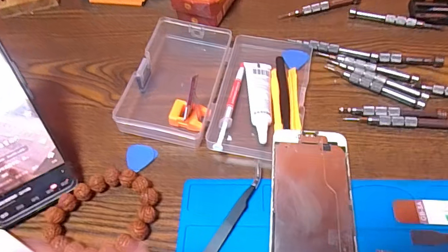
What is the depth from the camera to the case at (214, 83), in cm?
36.0
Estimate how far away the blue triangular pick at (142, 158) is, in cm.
33.1
